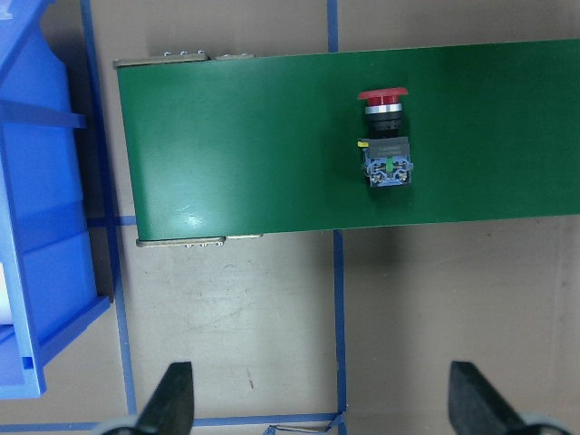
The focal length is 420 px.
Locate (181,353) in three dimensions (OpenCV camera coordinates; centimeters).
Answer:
(-12.3, 15.0, 46.8)

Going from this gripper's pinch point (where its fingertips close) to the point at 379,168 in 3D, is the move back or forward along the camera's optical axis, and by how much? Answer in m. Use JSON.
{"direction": "forward", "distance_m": 0.183}

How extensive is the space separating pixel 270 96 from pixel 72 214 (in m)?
0.23

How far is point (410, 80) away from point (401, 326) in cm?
26.1

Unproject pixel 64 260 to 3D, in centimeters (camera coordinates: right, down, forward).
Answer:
(-21.1, 3.8, 39.0)

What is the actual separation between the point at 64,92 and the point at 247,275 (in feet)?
0.84

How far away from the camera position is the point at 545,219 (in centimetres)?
44.4

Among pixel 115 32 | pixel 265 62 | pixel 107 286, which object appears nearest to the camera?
pixel 265 62

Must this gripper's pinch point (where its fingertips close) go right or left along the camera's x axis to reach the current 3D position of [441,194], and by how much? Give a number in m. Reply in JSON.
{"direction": "right", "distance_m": 0.119}

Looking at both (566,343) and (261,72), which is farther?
(566,343)

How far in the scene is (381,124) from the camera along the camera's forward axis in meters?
0.35

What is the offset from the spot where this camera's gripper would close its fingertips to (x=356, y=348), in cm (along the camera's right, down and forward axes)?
(5.9, 8.6, 30.7)

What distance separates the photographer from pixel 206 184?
368 mm

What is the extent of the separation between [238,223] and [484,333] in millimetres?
302

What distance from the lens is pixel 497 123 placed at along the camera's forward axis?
0.36 m

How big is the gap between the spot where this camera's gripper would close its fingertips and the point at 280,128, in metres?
0.24

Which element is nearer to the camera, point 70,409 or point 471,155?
point 471,155

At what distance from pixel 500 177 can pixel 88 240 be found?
40.4 cm

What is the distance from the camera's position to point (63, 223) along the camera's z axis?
1.290 ft

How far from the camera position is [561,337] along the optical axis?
1.530ft

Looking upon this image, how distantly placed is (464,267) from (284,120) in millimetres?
254

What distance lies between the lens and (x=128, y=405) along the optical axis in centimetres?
47.8

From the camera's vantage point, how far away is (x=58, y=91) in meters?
0.39

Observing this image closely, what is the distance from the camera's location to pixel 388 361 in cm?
47.0

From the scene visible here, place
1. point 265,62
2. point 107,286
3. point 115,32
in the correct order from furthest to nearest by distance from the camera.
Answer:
point 107,286
point 115,32
point 265,62

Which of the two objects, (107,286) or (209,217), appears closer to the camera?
(209,217)

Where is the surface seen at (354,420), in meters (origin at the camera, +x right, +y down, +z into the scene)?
(0.072, 0.231, 0.482)
